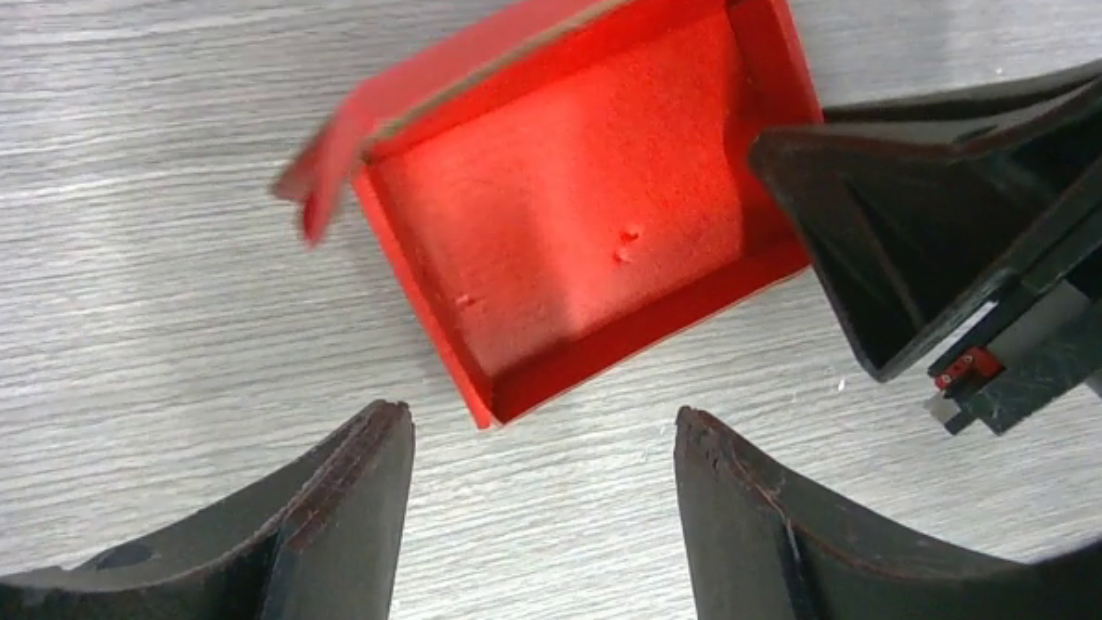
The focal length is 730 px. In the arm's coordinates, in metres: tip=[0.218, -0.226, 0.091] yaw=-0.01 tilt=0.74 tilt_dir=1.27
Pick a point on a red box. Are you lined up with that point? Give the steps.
Red box: at (563, 199)
Going straight down, the gripper lands at: (480, 350)
Error right in the image ≈ 0.026 m
Error up in the image ≈ 0.045 m
Image right, in the arm's axes = (cos(yaw), sin(yaw)) = (cos(-0.01), sin(-0.01)) = (1.000, -0.010)
Image up, in the arm's axes = (-sin(yaw), cos(yaw)) = (0.010, 1.000)
Move = error right × image right + error up × image up = 0.026 × (1.000, -0.010) + 0.045 × (0.010, 1.000) = (0.026, 0.045) m
Target = tip + move = (0.218, -0.226) + (0.026, 0.045) = (0.244, -0.181) m
Distance to move = √(0.026² + 0.045²) = 0.052 m
Lined up (within 0.02 m)? 0.052 ≥ 0.02, so no
